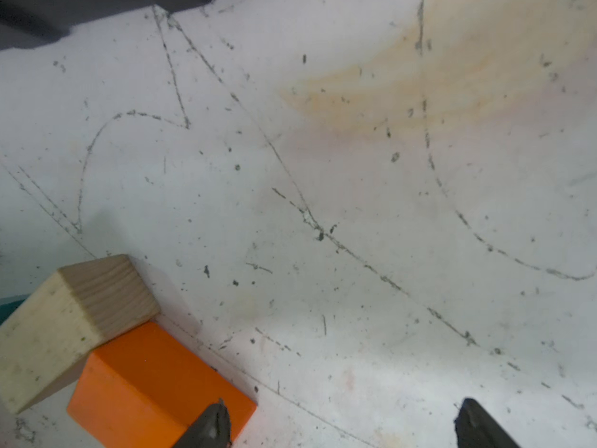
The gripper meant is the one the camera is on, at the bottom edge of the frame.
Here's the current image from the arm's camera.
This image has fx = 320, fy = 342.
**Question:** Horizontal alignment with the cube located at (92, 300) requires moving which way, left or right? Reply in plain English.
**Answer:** Confirmed: left.

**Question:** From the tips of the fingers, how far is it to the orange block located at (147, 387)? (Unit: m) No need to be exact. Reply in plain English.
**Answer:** 0.07 m from the fingertips.

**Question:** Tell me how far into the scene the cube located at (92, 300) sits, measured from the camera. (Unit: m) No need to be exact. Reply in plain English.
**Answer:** Depth: 0.12 m.

